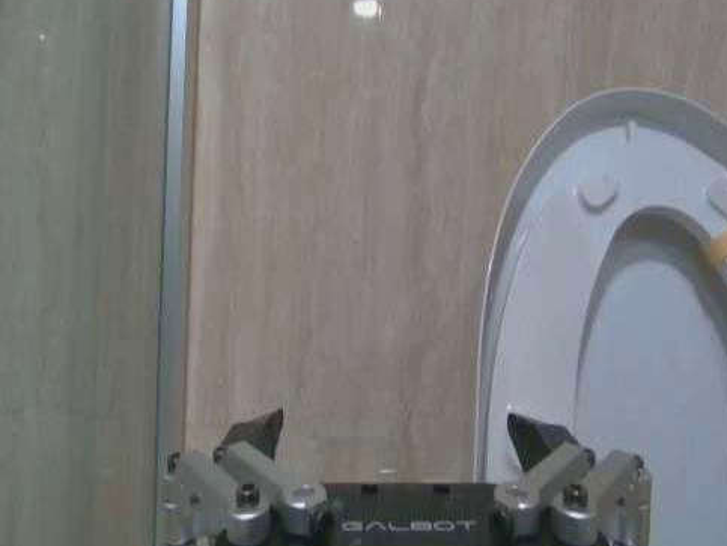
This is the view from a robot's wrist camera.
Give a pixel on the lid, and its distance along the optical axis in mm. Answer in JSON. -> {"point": [661, 357], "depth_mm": 483}
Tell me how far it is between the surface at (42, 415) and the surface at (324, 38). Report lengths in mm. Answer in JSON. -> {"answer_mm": 582}
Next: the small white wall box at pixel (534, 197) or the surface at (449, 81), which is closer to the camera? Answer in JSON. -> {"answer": null}
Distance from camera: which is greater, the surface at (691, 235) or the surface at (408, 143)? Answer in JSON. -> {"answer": "surface at (408, 143)"}
